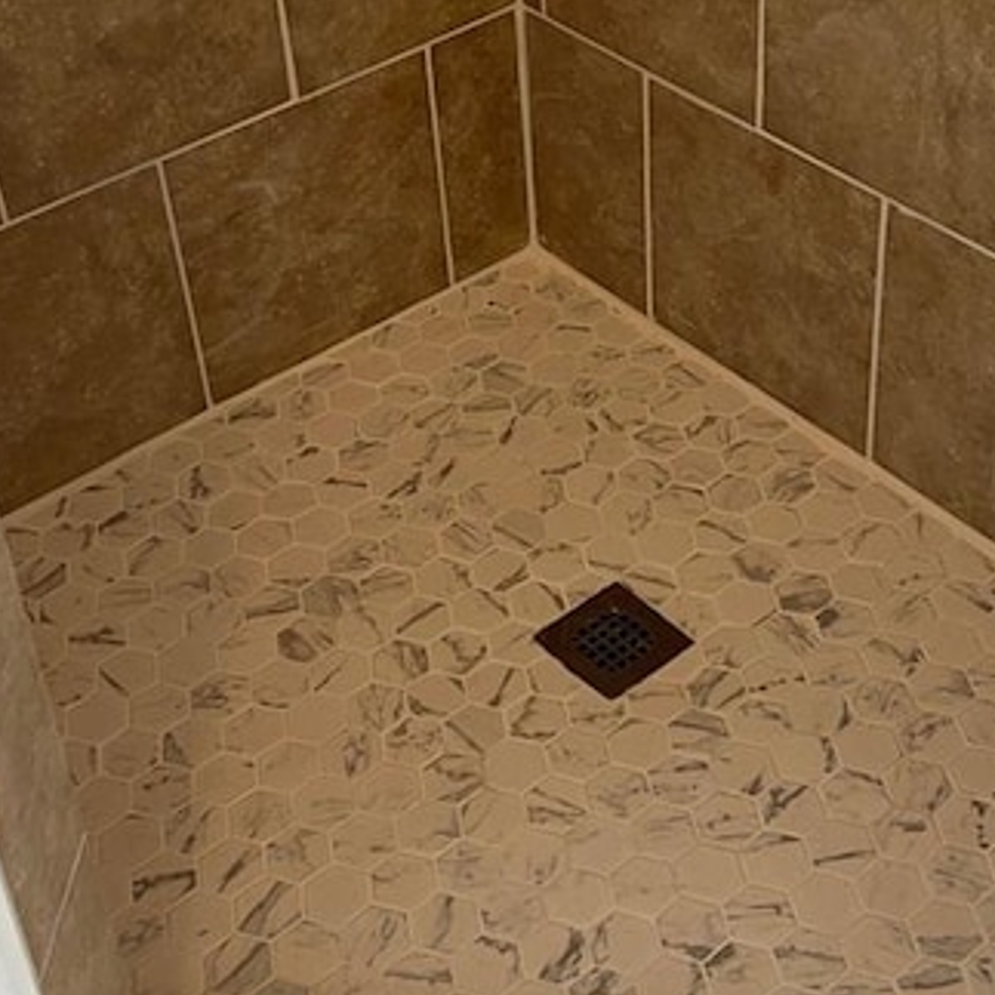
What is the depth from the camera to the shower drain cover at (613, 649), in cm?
164.4
